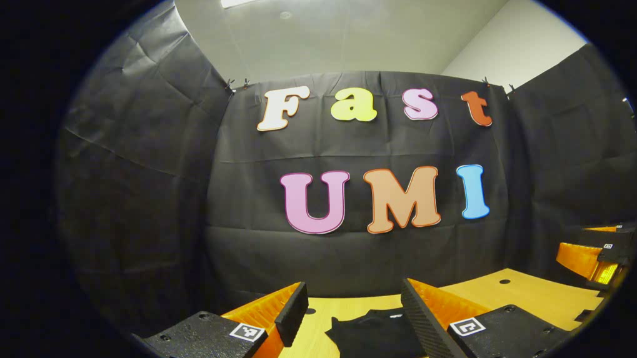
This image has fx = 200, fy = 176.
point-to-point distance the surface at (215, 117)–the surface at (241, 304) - 108.7 centimetres
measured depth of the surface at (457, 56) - 153.6 centimetres
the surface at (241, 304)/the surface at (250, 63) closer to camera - the surface at (241, 304)
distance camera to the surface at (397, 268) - 68.0 centimetres
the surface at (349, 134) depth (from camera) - 87.5 centimetres
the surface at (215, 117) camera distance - 95.0 centimetres
